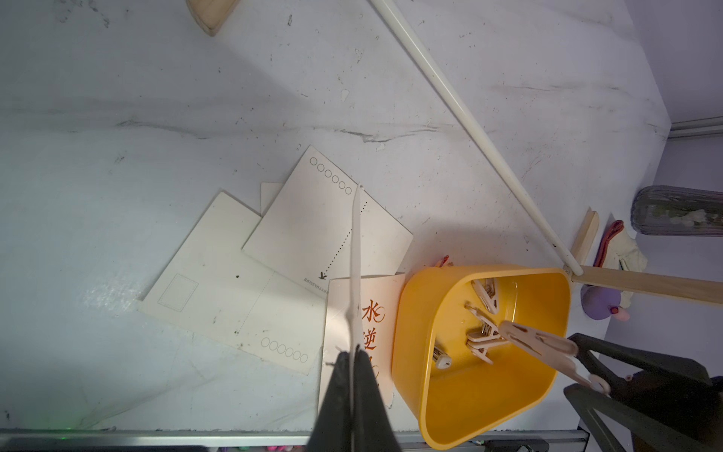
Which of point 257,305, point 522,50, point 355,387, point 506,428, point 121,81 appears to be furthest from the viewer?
point 506,428

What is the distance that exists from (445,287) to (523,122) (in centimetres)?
26.3

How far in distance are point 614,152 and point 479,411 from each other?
52.1 centimetres

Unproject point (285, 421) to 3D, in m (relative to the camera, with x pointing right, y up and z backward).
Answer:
(-0.065, -0.174, -0.236)

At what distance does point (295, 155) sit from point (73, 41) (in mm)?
139

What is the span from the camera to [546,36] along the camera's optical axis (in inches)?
13.60

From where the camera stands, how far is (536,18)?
0.332m

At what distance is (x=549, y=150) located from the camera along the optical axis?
38.2 cm

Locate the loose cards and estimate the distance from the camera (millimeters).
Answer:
(219,281), 194 millimeters

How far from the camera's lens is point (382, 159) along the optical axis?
25.1 cm

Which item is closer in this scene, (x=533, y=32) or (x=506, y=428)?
(x=533, y=32)

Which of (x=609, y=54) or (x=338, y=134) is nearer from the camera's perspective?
(x=338, y=134)

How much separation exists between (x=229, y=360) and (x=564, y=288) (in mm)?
387

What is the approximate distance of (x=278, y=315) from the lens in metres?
0.217

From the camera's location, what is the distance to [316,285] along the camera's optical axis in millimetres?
229

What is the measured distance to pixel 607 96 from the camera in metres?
0.444

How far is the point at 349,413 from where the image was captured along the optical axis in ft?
0.227

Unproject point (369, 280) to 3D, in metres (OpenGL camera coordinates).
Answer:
(0.013, -0.054, -0.253)
